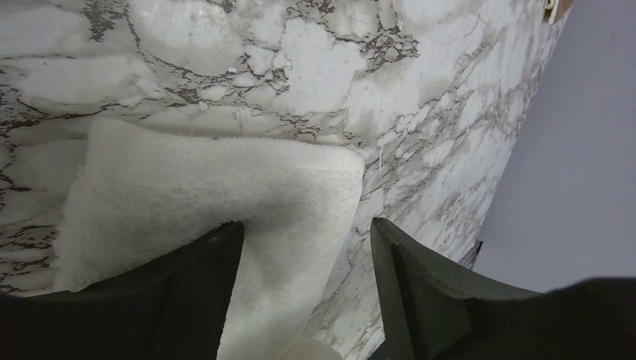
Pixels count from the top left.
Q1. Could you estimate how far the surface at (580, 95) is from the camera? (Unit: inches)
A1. That's 24.4 inches.

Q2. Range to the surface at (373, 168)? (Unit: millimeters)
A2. Close to 237 millimeters.

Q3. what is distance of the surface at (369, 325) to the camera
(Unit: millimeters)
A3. That's 381 millimeters.

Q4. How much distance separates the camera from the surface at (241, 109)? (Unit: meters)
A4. About 0.132 meters from the camera.

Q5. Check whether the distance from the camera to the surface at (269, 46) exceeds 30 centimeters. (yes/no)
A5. no

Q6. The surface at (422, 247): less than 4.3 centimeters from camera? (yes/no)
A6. no

